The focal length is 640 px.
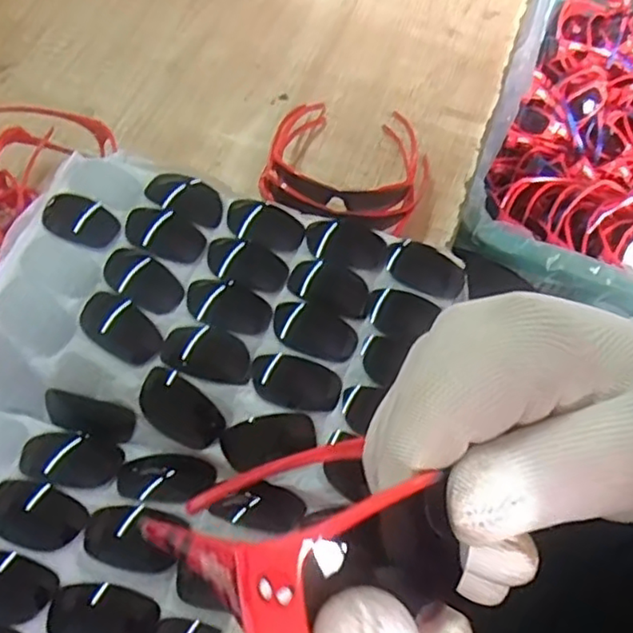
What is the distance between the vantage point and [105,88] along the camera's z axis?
2.092 feet

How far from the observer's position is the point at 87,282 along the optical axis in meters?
0.406

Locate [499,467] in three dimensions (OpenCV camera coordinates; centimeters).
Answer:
(4.5, 3.8, 15.8)

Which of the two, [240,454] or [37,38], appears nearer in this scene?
[240,454]

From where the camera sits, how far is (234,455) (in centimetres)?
37.7

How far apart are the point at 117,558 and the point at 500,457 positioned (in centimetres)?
27.0

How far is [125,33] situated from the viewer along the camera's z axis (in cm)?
66.7

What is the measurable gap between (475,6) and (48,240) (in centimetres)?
54.4

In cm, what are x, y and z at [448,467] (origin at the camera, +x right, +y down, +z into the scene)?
(3.3, 3.8, 15.9)

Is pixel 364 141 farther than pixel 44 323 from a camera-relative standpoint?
Yes

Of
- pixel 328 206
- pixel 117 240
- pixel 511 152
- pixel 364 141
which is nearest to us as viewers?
pixel 117 240

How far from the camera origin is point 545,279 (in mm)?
626

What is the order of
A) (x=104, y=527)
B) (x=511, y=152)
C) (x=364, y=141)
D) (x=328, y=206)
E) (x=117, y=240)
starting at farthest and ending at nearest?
(x=511, y=152)
(x=364, y=141)
(x=328, y=206)
(x=117, y=240)
(x=104, y=527)

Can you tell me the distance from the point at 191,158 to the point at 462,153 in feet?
0.867

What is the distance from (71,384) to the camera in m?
0.380

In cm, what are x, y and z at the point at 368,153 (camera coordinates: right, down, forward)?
(5.0, -15.9, 62.0)

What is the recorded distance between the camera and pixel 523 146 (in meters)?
0.921

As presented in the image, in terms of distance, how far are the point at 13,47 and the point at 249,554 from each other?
2.268 feet

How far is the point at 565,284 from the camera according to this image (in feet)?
2.058

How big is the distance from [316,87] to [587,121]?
46.4cm

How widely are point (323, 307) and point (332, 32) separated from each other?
375 mm

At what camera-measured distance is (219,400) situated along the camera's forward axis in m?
0.382
